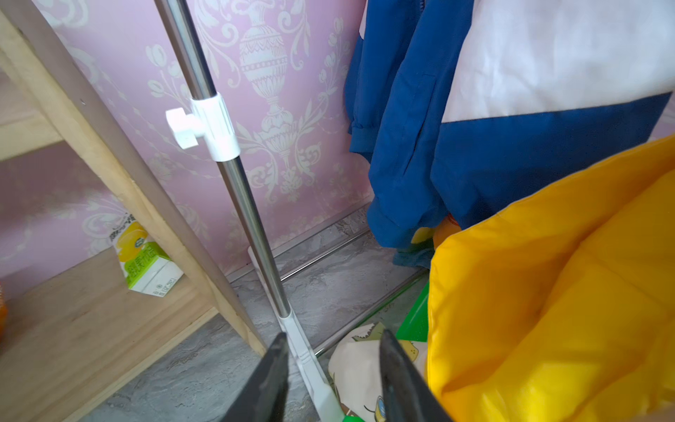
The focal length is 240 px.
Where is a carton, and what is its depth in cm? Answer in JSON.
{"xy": [145, 259], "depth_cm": 26.6}
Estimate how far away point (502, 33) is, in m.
0.164
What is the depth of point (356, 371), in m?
0.332
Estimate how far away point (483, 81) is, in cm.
17.8
